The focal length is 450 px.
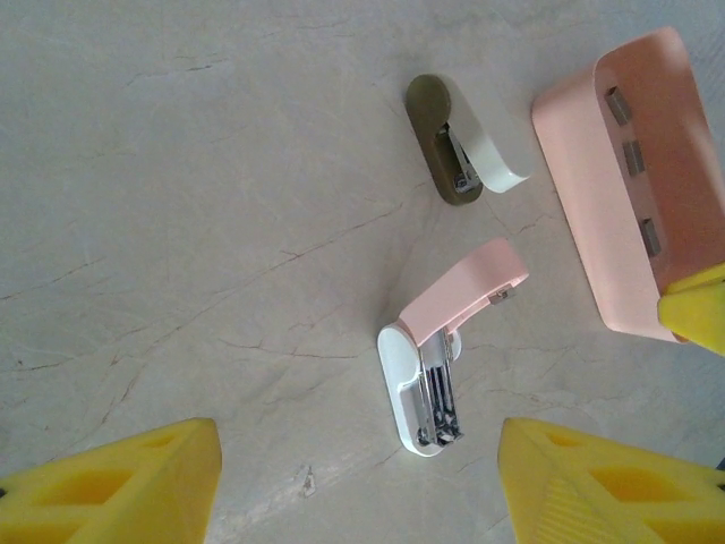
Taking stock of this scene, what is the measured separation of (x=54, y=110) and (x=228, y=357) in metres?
0.100

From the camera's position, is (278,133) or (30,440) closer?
(30,440)

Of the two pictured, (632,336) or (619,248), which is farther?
(632,336)

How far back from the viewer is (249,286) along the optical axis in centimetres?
17.1

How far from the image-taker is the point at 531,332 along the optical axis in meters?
0.260

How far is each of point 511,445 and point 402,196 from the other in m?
0.147

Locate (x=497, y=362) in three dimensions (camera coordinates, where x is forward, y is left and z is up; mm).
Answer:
(242, -77, -48)

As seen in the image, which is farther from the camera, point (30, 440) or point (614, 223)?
point (614, 223)

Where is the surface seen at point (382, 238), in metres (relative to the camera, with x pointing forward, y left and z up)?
(0.206, -0.012, 0.016)

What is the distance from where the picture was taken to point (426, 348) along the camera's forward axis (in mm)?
189

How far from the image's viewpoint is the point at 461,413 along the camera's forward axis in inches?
8.88

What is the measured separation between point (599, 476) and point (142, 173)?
0.510 ft

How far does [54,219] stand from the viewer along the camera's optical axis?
0.456ft

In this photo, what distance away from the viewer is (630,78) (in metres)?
0.317

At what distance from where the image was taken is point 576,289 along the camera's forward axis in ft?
0.940

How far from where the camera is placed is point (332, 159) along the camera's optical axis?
19.5 centimetres

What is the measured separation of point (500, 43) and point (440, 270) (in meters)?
0.147

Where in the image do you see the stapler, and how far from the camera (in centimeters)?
[437,363], 19.3 centimeters
